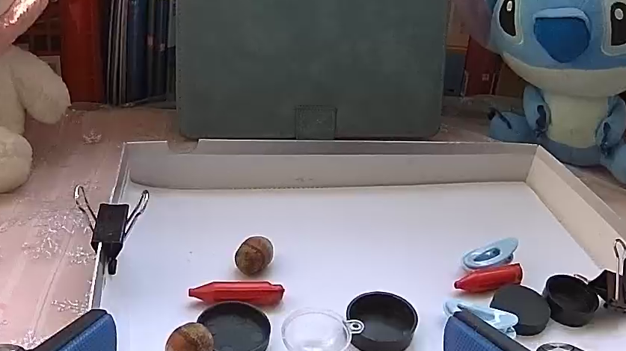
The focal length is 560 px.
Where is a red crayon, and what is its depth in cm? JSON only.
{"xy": [237, 292], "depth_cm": 26.2}
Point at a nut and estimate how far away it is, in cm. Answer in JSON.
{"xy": [188, 348], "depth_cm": 21.8}
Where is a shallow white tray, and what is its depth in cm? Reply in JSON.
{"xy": [572, 197], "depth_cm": 35.1}
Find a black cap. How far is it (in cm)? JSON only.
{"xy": [241, 333], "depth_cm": 24.8}
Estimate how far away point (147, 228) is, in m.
0.313
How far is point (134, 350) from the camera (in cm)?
23.3
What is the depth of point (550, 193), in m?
0.374
